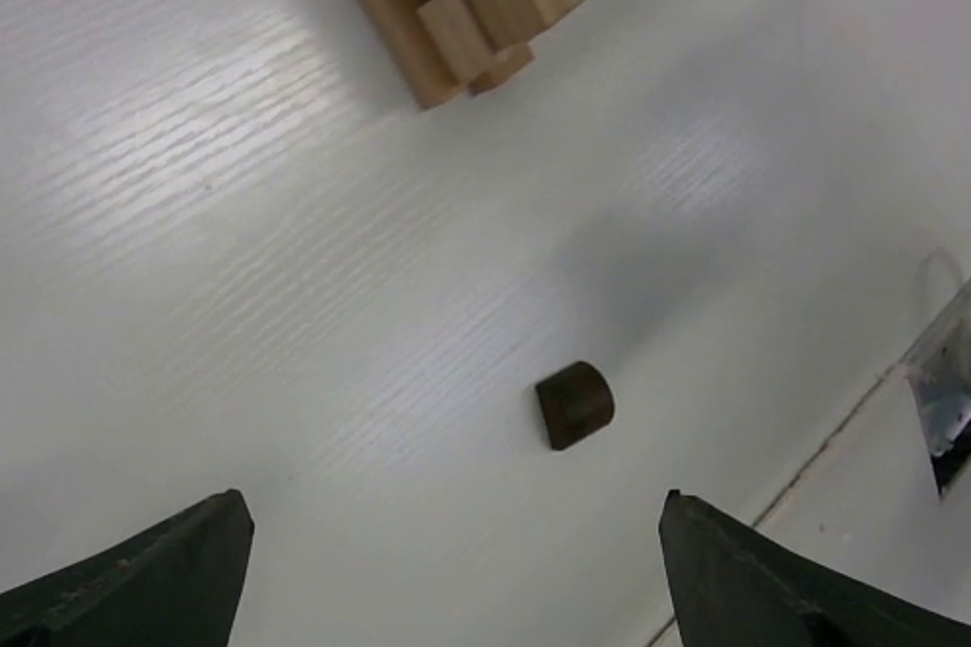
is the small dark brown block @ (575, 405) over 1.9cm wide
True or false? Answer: True
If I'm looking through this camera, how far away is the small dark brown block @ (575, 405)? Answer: 34.8cm
